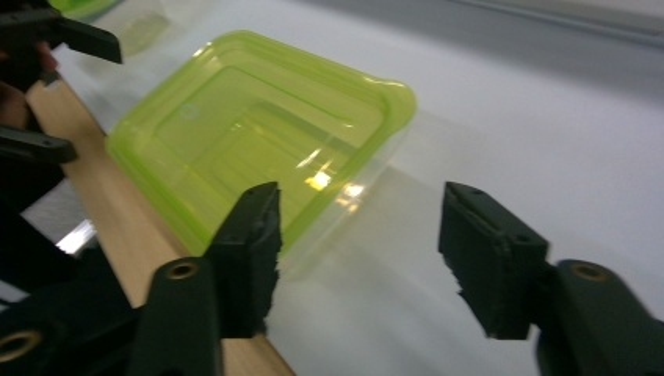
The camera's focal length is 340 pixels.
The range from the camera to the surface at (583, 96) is 183 mm.
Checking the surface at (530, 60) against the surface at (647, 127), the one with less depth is the surface at (647, 127).
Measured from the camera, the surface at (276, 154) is 217 mm away.
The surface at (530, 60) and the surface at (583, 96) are 39 mm apart.
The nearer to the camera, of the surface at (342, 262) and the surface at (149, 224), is the surface at (342, 262).
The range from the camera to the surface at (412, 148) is 197 mm.
